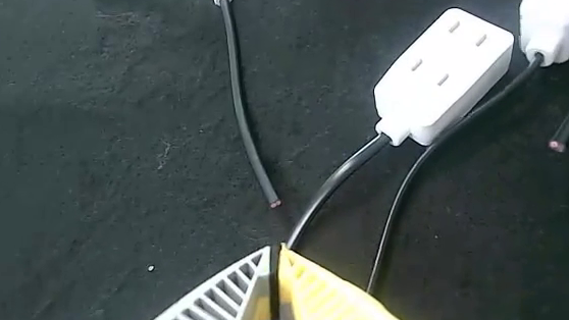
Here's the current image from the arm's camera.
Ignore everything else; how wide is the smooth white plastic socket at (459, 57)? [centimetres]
3.1 centimetres.
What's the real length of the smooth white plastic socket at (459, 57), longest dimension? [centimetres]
5.3 centimetres.
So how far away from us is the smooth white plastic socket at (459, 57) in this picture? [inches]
6.5 inches.
